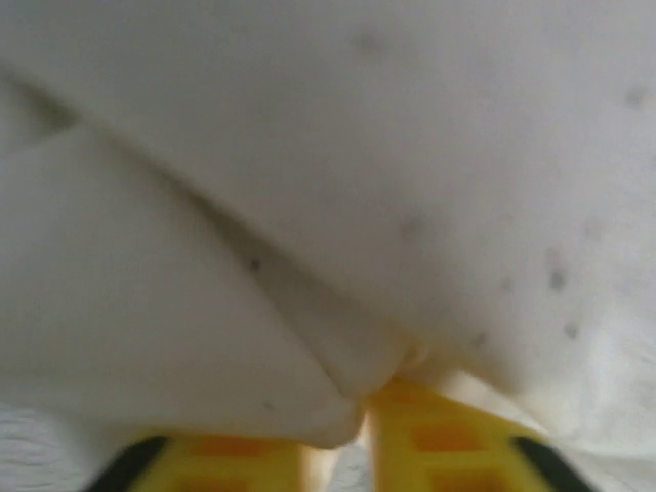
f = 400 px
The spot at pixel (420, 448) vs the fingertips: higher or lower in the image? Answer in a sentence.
The spot at pixel (420, 448) is lower in the image.

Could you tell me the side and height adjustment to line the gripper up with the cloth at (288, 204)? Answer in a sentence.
You point straight at the cloth after moving 0.8 centimetres left and 5.0 centimetres up.

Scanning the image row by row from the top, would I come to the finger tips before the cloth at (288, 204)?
No.

